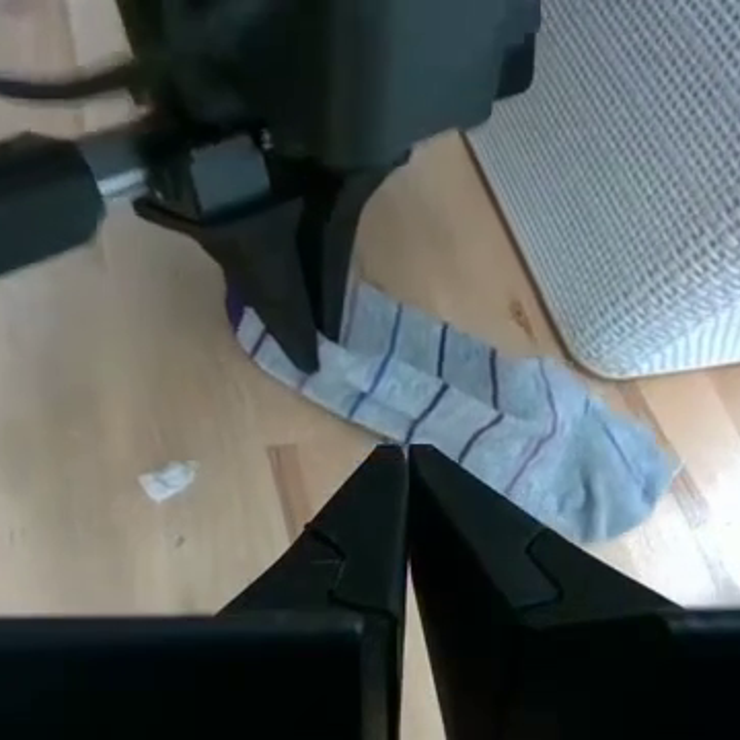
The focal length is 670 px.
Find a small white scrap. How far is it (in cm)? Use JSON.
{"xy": [165, 479], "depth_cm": 21.6}
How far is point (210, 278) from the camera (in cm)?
25.9
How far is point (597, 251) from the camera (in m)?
0.267
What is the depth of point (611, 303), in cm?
26.4
